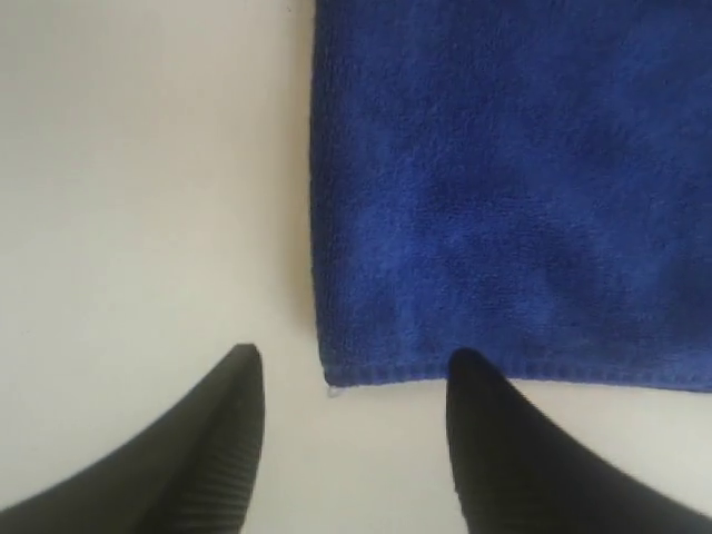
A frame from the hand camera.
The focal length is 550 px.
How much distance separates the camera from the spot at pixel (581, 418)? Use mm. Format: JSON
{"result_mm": 171}
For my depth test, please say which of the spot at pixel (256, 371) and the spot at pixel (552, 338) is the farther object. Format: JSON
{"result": "spot at pixel (552, 338)"}
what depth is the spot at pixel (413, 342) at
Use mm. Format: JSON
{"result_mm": 162}
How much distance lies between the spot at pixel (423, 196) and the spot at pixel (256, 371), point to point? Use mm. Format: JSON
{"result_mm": 75}
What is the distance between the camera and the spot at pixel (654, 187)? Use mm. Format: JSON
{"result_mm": 159}
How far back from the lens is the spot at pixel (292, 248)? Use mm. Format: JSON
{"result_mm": 167}
